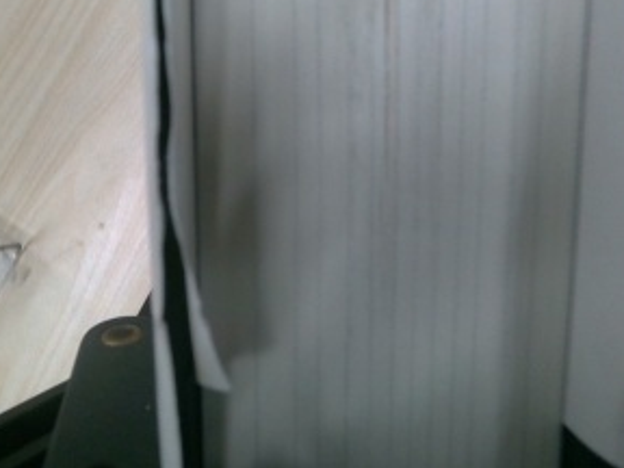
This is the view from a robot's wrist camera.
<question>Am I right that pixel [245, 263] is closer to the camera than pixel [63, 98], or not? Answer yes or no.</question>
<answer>Yes.</answer>
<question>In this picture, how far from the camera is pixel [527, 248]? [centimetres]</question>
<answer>6.3 centimetres.</answer>
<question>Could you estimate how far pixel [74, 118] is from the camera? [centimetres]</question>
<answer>23.0 centimetres.</answer>
